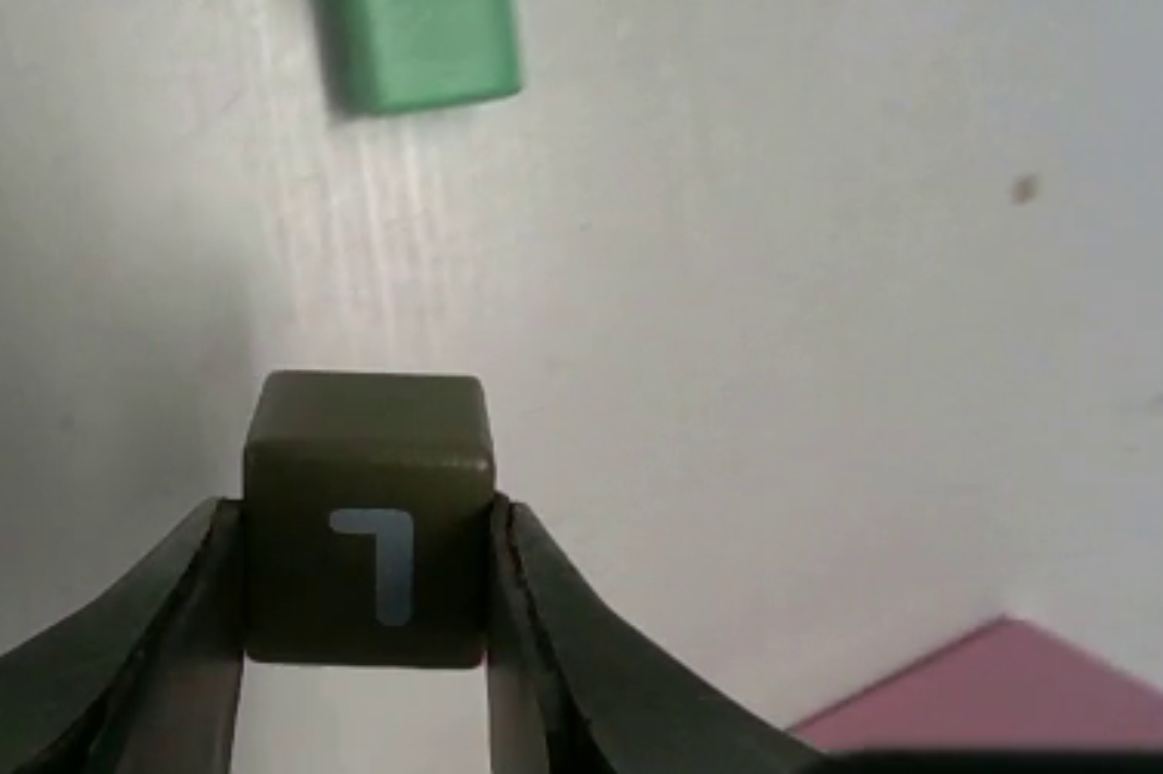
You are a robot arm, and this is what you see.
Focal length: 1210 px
- If the camera moved only as far as the dark block at (368, 470) is away, would it still fall short of the green block at (424, 1)?
= yes
- Towing the green block at (424, 1) and the dark block at (368, 470) away from the lens together, is the green block at (424, 1) the trailing one?
= no
- A graduated filter darkens the photo progressively toward its bottom edge. Which of the dark block at (368, 470) or the green block at (424, 1) gets darkened more?
= the dark block
